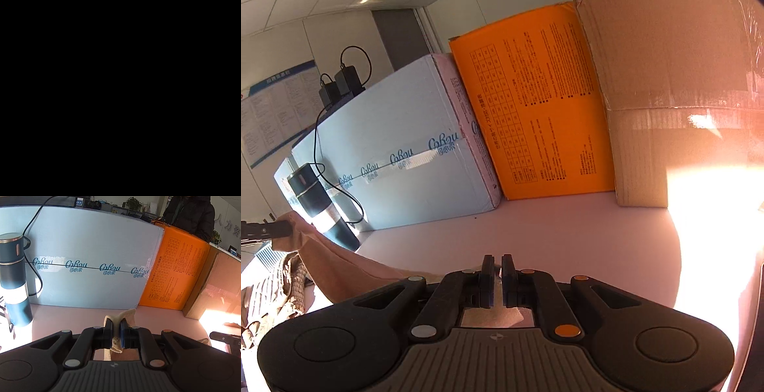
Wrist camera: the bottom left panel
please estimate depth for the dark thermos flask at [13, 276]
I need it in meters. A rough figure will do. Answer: around 0.23 meters
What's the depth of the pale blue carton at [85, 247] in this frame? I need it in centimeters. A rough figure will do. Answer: around 33 centimeters
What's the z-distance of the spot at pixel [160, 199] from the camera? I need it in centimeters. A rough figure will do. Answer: around 314 centimeters
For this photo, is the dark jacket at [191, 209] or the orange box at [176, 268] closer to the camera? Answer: the orange box
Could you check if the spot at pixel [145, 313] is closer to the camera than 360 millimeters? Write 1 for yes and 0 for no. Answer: 0
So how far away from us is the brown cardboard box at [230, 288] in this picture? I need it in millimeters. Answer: around 436 millimeters
